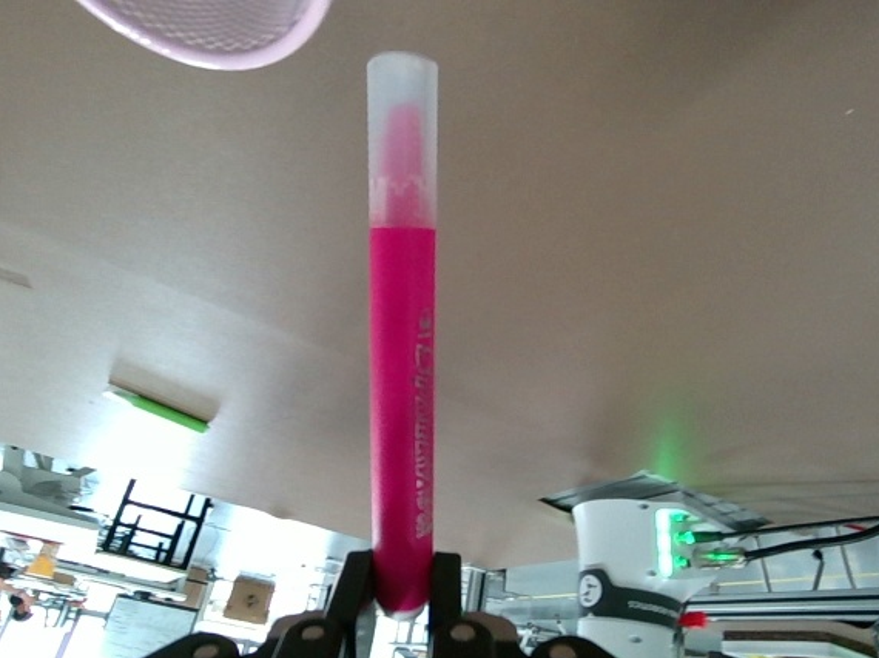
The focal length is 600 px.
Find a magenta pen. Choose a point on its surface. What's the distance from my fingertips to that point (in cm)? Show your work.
Where the fingertips would meet: pixel (407, 589), depth: about 16.4 cm
Magenta pen: pixel (406, 324), depth: about 12.1 cm
Forward = object depth - fingertip depth = 12.1 - 16.4 = -4.3 cm
Right of the fingertips: about 0.3 cm
Down from the fingertips: about -6.9 cm
Total distance = sqrt(forward^2 + right^2 + down^2) = sqrt((-4.3)^2 + 0.3^2 + (-6.9)^2) = 8.1 cm
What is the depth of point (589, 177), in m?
0.315
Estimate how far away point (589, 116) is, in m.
0.282
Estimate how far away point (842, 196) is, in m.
0.297
